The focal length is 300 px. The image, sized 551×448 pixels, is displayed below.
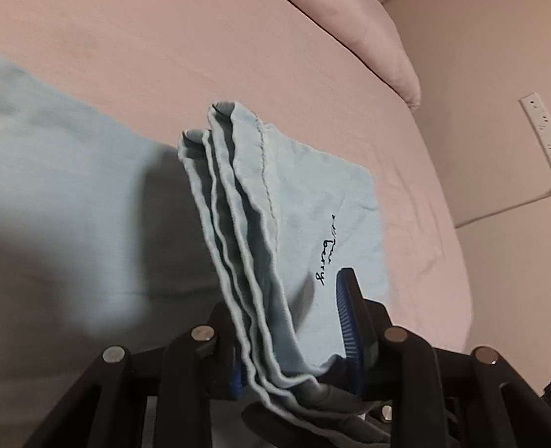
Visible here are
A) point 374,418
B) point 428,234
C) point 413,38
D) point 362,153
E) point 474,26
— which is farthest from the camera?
point 413,38

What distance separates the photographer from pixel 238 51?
0.264 meters

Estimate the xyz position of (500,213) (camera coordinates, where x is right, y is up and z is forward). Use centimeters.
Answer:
(79.9, 2.3, 87.5)

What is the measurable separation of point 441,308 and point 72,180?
49.3cm

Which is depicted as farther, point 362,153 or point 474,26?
point 474,26

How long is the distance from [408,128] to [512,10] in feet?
3.229

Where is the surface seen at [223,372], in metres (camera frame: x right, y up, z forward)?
(-0.014, -0.038, 0.071)

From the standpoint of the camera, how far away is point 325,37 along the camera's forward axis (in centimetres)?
47.0

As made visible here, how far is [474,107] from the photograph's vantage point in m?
0.945

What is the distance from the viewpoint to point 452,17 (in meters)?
0.990

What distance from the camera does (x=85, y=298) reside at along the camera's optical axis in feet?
0.356

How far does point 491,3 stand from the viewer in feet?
2.750

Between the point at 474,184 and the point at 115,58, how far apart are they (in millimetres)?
1160

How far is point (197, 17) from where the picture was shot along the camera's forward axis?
0.764 feet

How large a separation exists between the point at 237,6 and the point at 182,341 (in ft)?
1.169

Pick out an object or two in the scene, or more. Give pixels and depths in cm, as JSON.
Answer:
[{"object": "white power strip", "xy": [550, 145], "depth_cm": 72.0}, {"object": "pink bedsheet", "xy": [157, 26], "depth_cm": 19.4}]

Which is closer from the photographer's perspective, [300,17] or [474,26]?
[300,17]

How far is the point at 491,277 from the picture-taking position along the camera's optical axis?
88.2 cm
